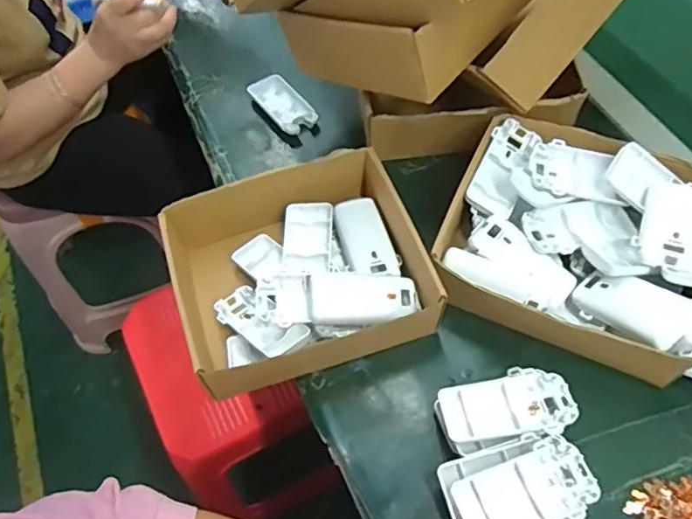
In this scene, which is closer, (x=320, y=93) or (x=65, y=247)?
(x=320, y=93)

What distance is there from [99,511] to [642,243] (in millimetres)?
451

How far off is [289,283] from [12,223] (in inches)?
27.25

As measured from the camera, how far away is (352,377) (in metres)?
0.496

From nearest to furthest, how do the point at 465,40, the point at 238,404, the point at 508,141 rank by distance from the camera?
the point at 465,40, the point at 508,141, the point at 238,404

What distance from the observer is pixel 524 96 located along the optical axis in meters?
0.525

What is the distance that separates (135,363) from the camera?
809 millimetres

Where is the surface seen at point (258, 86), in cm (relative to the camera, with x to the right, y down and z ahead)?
(-10.6, -20.4, 66.7)

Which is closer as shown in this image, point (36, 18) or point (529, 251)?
point (529, 251)

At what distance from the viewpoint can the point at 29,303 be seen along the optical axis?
1.392 meters

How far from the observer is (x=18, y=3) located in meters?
0.691

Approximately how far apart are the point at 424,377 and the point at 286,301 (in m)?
0.137

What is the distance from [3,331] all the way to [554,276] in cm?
134.5

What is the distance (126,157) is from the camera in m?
0.975

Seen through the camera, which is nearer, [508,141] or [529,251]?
[529,251]

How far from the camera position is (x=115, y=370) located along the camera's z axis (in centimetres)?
127.9

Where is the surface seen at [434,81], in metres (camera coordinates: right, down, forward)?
(0.073, -0.150, 0.490)

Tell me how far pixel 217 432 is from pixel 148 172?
0.521 metres

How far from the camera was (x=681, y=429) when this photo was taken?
463 mm

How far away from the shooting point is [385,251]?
1.746ft

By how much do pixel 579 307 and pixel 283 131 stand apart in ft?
1.163

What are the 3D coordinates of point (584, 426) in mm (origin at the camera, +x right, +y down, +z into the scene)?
(187, 133, 463)

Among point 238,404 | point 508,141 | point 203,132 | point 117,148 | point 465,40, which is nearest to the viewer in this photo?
point 465,40
